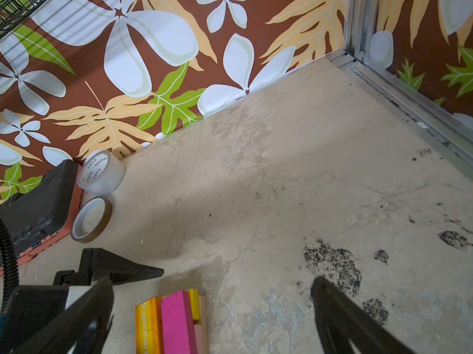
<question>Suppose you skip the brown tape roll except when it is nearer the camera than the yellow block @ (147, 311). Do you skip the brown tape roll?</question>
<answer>yes</answer>
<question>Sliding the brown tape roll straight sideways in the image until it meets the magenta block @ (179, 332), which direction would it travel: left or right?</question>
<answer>right</answer>
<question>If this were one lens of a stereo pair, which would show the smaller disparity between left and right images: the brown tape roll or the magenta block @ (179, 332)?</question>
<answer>the brown tape roll</answer>
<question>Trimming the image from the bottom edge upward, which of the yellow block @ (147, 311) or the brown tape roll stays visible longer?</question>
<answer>the brown tape roll</answer>
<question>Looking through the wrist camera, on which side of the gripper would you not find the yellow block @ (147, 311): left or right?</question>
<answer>right</answer>
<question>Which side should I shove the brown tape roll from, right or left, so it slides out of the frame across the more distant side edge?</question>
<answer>left</answer>
